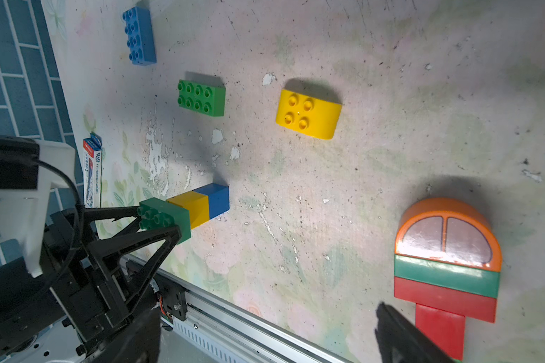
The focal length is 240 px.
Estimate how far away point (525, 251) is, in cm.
17.1
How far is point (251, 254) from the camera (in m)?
0.332
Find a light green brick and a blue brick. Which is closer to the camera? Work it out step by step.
Light green brick: at (201, 97), depth ≈ 29.2 cm
Blue brick: at (138, 34), depth ≈ 33.9 cm
Comparison: 29.2 < 33.9
Answer: light green brick
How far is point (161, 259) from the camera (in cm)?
22.8
